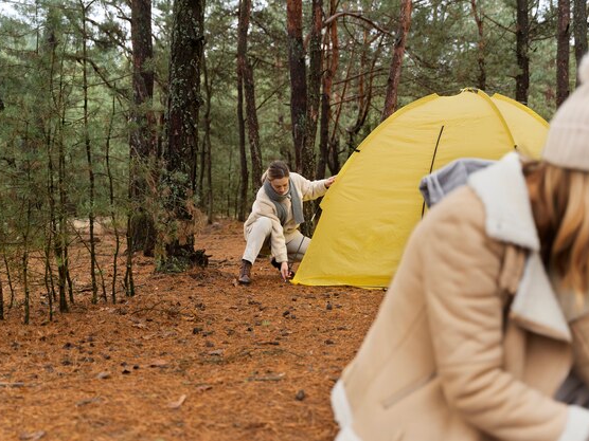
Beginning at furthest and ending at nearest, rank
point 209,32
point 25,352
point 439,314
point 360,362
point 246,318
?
1. point 209,32
2. point 246,318
3. point 25,352
4. point 360,362
5. point 439,314

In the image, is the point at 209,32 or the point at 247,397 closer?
the point at 247,397

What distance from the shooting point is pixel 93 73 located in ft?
21.3

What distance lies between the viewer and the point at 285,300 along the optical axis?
5584 mm

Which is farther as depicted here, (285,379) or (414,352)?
(285,379)

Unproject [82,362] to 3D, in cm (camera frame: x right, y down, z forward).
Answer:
(-134, 90, 372)

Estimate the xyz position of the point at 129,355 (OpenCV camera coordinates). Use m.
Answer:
(-1.08, 0.89, 3.87)

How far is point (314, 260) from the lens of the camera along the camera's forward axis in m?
6.42

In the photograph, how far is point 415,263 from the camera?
145cm

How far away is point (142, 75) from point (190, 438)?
24.9 feet

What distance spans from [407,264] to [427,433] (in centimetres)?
42

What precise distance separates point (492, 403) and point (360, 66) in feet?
52.3

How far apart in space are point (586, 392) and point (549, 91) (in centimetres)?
2244

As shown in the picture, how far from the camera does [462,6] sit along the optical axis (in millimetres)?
14807

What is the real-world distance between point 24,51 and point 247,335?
281 centimetres

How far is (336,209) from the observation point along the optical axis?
251 inches

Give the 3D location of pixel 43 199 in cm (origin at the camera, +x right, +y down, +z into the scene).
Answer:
(-188, -16, 444)

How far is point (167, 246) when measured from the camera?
6778 mm

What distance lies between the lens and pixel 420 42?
13263mm

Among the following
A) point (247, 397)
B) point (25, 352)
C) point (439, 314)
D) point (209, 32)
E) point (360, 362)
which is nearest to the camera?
point (439, 314)

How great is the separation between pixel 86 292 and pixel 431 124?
4023 millimetres

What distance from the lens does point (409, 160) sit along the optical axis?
6127mm

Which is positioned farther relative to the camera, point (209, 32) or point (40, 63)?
point (209, 32)
